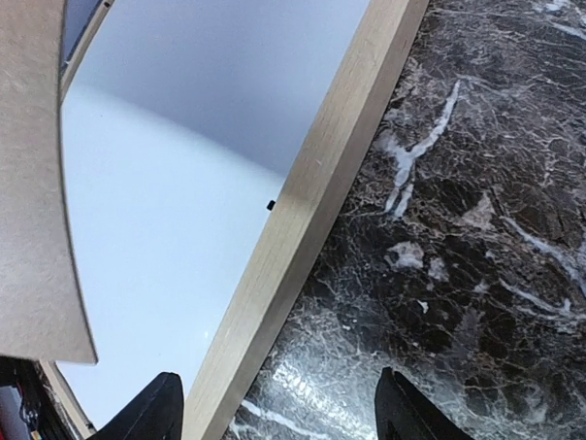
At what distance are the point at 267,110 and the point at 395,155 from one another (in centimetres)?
7.4

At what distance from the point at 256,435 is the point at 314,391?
0.155ft

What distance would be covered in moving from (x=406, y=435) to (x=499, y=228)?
0.291 feet

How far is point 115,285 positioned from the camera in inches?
8.19

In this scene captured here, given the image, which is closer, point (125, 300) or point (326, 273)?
point (326, 273)

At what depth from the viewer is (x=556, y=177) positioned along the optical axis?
108 mm

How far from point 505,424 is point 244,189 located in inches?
6.68

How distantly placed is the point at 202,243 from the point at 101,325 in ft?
0.387

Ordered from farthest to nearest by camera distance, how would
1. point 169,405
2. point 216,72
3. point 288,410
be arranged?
point 216,72 → point 288,410 → point 169,405

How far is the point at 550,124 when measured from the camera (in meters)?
0.111

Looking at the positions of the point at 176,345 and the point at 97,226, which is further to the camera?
the point at 97,226

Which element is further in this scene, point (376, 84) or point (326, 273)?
point (326, 273)

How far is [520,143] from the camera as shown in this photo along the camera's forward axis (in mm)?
117

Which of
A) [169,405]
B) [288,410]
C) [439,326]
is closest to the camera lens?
[169,405]

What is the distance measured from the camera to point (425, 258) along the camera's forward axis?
131 mm

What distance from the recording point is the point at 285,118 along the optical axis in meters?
0.166

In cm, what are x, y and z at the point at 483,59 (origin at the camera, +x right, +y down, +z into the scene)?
(9.0, -7.5, 12.6)

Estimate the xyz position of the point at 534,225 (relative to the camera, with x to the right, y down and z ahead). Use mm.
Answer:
(99, 2, 111)

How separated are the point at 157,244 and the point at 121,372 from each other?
0.097 meters

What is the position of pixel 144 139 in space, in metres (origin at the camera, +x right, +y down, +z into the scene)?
(-0.105, -0.058, 0.215)

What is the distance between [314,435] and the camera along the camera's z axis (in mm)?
140

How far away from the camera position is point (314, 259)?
15.0 centimetres

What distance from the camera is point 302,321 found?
15.2 centimetres
